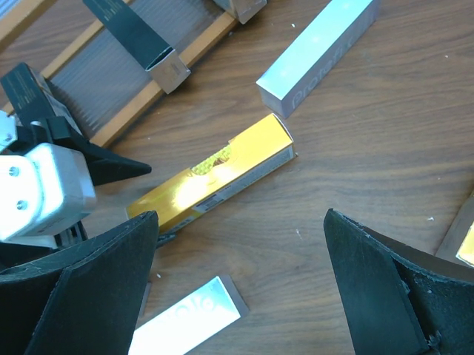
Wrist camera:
Suppose a robot drags the silver carton at x=318, y=55 a little to the right. Relative to the image, is that away from the centre or toward the centre?

Away from the centre.

When the silver carton at x=318, y=55 is dragged toward the photo's centre, which side of it leads, left or right?

Left.

Which half of the photo, left or right, would you crop off to keep the dark carton at x=141, y=41?

Right.

